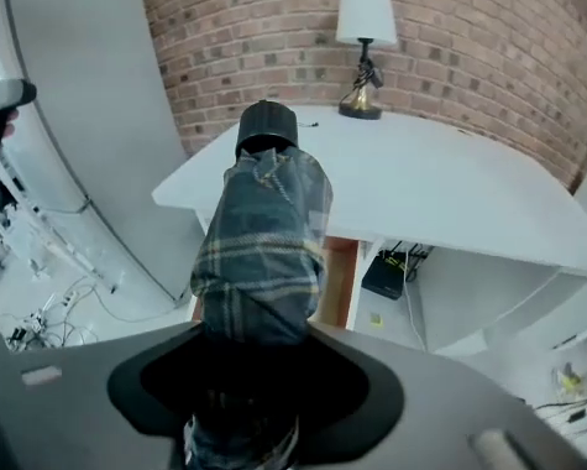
Looking at this photo, what's the depth of the surface at x=381, y=204?
Approximately 22.7 centimetres
In this picture, how far from the camera is the surface at x=156, y=110?
Approximately 50.7 centimetres
depth from camera for the surface at x=304, y=272
Approximately 8.8 centimetres
Say the depth of the surface at x=289, y=123.
Approximately 11.4 centimetres
Calculate the distance from the surface at x=156, y=110 to the surface at x=293, y=246.
Approximately 80.6 centimetres
Which is farther from the spot the photo was taken from, the surface at x=293, y=246 or the surface at x=215, y=79?
The surface at x=215, y=79
How far does the surface at x=90, y=152 lie from the point of view of this shot?
Approximately 30.3 centimetres
